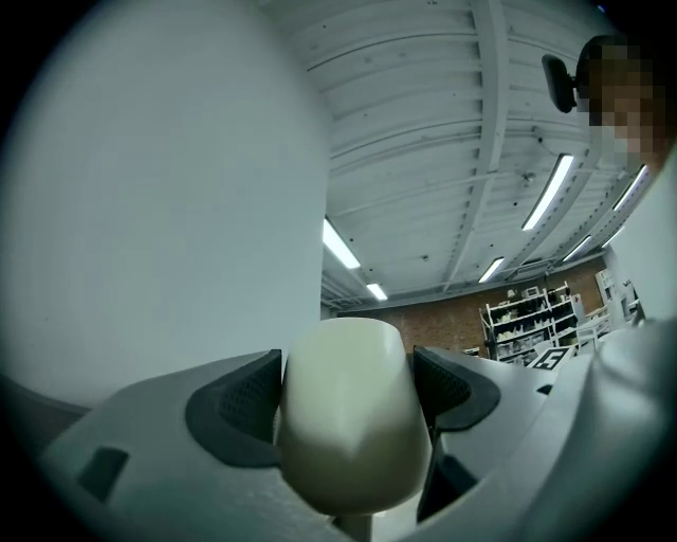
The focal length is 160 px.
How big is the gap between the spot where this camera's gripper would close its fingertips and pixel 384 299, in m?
4.09

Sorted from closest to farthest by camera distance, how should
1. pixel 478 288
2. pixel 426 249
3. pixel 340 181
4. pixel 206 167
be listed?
pixel 206 167, pixel 340 181, pixel 426 249, pixel 478 288

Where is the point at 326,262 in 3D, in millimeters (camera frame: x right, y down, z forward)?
(-294, -172, 3015)

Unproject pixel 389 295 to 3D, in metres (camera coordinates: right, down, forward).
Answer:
(1.470, 0.763, 4.755)

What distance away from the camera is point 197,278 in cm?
14.1

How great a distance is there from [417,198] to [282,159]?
5.975ft

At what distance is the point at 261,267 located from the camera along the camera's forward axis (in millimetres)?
232

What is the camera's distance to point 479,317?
3664mm

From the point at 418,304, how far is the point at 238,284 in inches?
203.78

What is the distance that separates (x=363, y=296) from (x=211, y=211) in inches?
184.13

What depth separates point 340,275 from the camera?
356.8 centimetres

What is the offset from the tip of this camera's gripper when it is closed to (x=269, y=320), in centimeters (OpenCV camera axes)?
(-11.8, 2.1, 11.5)

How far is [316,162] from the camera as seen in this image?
1.628 ft

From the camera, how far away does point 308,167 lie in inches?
16.99

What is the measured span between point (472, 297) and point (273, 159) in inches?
219.09

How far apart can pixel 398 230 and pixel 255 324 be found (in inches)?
91.89

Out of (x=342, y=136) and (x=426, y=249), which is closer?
(x=342, y=136)

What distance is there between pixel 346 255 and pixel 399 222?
0.88 metres

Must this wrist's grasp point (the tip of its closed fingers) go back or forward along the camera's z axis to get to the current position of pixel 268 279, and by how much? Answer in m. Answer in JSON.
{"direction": "forward", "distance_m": 0.130}

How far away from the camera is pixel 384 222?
6.870 feet

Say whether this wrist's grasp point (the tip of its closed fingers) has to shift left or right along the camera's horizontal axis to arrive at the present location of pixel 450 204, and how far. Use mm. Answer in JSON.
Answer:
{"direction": "right", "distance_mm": 1376}

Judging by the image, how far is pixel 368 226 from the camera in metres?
2.16

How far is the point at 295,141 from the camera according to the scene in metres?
0.38

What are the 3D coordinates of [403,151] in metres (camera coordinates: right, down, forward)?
(0.565, -1.093, 1.213)

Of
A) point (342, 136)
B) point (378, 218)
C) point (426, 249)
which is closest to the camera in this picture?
point (342, 136)

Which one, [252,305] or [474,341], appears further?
[474,341]

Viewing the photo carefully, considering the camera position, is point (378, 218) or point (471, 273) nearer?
point (378, 218)
